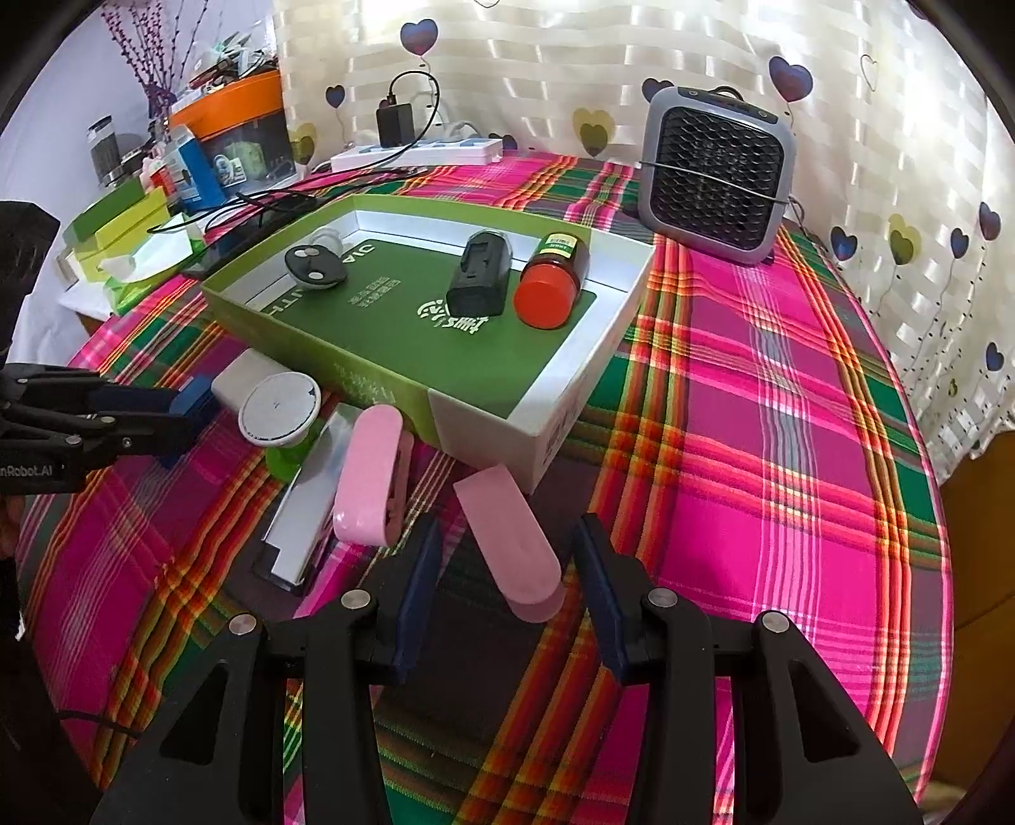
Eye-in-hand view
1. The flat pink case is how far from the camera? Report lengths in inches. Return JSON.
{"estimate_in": 4.0}
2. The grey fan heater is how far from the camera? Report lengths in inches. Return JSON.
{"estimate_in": 8.0}
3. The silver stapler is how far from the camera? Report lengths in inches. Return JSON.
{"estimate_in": 4.8}
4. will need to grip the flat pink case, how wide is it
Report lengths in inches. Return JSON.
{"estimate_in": 0.7}
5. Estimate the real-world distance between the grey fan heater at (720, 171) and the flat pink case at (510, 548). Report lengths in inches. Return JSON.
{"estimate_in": 11.1}
